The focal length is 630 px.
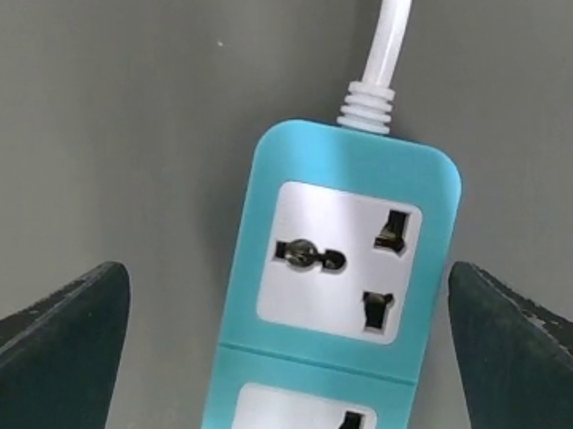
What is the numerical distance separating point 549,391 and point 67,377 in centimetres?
7.9

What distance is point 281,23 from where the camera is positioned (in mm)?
172

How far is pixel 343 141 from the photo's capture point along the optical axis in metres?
0.142

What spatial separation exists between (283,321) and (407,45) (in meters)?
0.083

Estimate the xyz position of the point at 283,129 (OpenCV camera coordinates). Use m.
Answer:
(-0.001, -0.019, 0.143)

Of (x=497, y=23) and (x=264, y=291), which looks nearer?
(x=264, y=291)

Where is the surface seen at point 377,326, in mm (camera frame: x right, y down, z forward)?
(21, 26, 147)

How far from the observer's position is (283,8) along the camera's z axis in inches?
6.76

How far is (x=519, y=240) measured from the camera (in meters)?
0.176

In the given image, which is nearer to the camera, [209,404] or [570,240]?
[209,404]

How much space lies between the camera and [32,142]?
0.591 feet

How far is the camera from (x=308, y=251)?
146 millimetres

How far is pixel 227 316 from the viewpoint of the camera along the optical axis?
14.7cm

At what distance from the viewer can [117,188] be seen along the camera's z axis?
0.180 metres

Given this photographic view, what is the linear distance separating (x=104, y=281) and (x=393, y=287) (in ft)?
0.211

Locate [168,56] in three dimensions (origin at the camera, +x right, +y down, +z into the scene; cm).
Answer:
(-3.3, -4.5, 17.5)

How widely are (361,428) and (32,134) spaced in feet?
0.396

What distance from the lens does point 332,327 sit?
0.483 ft

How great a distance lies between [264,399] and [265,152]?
0.192ft

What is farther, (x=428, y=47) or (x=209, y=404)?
(x=428, y=47)

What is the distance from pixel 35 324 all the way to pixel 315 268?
64 millimetres
